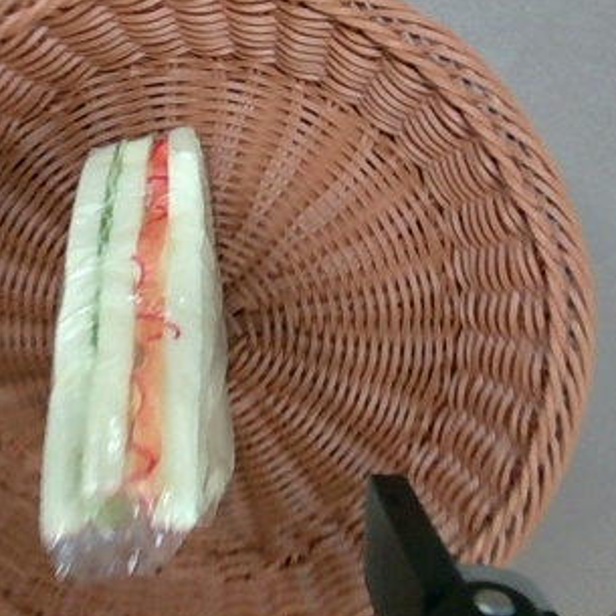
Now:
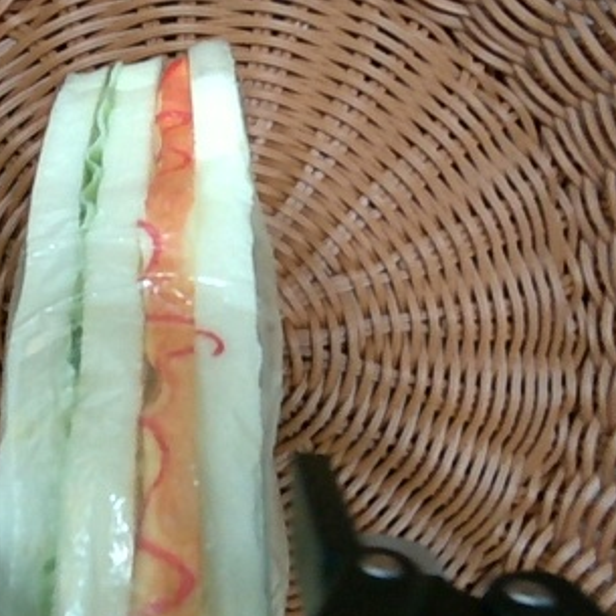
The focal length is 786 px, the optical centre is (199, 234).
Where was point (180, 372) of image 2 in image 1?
[154, 349]
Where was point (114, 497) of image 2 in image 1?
[111, 418]
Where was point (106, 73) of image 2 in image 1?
[116, 148]
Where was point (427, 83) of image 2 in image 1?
[340, 142]
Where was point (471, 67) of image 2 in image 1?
[369, 131]
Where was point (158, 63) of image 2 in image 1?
[150, 141]
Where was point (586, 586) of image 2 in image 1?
[453, 483]
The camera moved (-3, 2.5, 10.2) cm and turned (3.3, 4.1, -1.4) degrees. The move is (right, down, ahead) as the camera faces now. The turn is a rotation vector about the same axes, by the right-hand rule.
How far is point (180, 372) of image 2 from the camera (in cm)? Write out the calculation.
In image 1: (154, 349)
Lens distortion: small
With the camera's turn undone = (154, 349) rotated by (-3.3, -4.1, 1.4) degrees = (93, 395)
Parallax in x = 93 - 180 = -87 px
Pixels from centre = 93 - 199 = -106 px
Depth = (focal length * move right - pixels from centre * move ahead) / parallax = (786 * (-3) - (-106) * 10.2) / (-87) = (-2358 - (-1081.2)) / (-87) = -1276.8 / (-87) = 14.7 cm
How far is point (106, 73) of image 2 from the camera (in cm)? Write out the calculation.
In image 1: (116, 148)
Lens distortion: small
With the camera's turn undone = (116, 148) rotated by (-3.3, -4.1, 1.4) degrees = (61, 190)
Parallax in y = 190 - 73 = 117 px
Pixels from centre = 190 - 234 = -44 px
Depth = (focal length * move down - pixels from centre * move ahead) / parallax = (786 * 2.5 - (-44) * 10.2) / 117 = (1965 - (-448.8)) / 117 = 2413.8 / 117 = 20.6 cm
